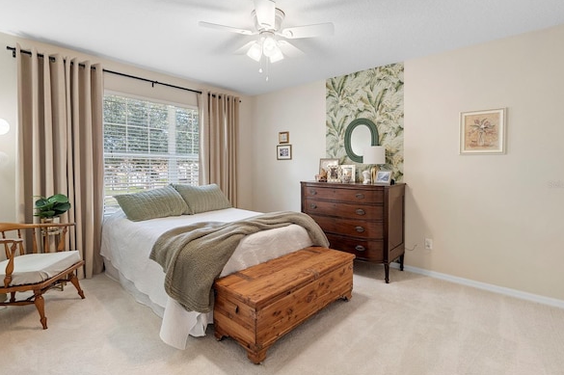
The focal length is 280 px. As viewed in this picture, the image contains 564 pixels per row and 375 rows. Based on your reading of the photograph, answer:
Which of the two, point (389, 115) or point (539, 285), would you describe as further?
point (389, 115)

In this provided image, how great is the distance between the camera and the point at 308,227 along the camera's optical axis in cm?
292

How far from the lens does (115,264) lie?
3.00 metres

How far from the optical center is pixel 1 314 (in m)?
2.33

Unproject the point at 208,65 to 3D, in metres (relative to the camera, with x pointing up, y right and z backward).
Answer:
(1.53, -0.92, -3.50)

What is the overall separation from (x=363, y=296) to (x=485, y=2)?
8.75ft

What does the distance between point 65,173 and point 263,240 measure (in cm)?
228

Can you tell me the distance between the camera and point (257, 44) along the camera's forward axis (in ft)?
7.87

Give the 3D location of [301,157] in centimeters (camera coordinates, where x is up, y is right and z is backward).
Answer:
(47, 30, -448)

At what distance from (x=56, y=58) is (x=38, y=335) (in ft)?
8.55

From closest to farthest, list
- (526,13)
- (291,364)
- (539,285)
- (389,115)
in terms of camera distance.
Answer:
(291,364), (526,13), (539,285), (389,115)

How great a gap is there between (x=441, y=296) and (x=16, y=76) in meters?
4.70

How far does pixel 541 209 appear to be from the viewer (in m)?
2.72

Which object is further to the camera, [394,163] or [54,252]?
[394,163]

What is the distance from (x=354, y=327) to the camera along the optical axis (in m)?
2.28

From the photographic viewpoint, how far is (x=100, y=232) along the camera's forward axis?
3.30 metres

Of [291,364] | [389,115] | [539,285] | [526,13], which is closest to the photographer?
[291,364]

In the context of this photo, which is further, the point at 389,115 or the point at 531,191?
the point at 389,115

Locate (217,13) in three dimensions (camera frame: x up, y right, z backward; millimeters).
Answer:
(1428, -531, -2293)

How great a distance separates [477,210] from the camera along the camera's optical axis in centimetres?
305

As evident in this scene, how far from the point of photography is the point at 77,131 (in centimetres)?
301

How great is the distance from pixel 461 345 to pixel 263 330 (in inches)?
55.9

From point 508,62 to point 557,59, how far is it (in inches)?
13.6
